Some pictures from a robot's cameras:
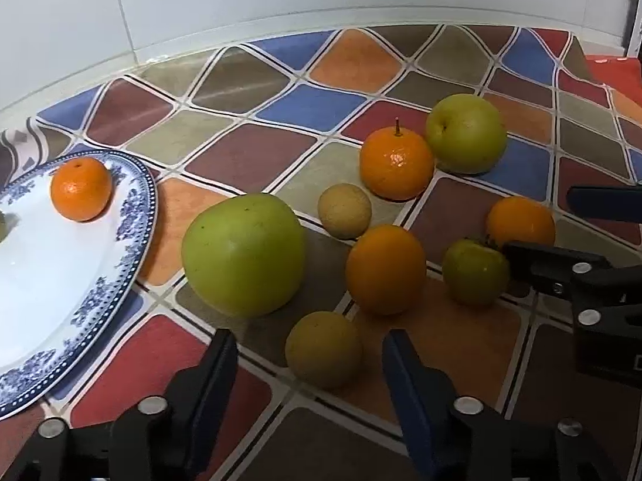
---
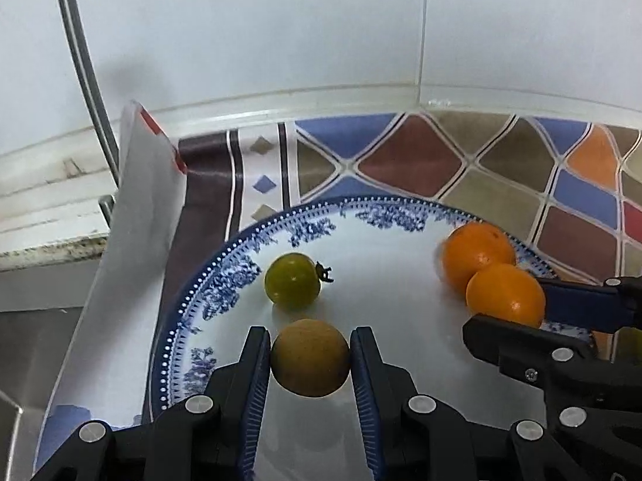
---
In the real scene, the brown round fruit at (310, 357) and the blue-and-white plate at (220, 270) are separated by 10.2 centimetres, point to point.
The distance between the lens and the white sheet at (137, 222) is 18.7 centimetres.
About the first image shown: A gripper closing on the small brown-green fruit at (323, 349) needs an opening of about 2.8 centimetres.
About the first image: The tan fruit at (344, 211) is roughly 2.6 centimetres across.
